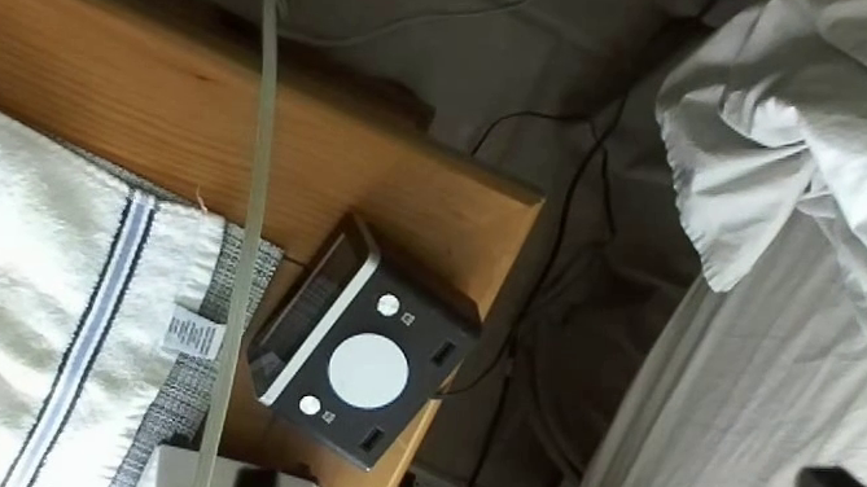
the white disc located at (368, 368) how wide
[centimetres]

4.0 cm

what depth is the white disc located at (368, 368) at
[centimetres]

47.1 cm

